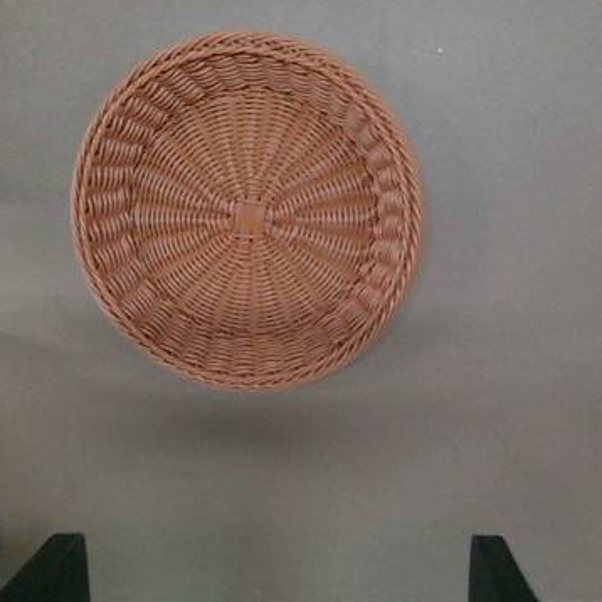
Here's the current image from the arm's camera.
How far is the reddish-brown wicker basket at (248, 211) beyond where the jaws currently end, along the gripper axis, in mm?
433 millimeters
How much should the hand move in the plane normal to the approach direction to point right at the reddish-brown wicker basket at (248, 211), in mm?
60 millimeters left and 93 millimeters up
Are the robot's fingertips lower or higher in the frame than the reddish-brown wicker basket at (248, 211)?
lower
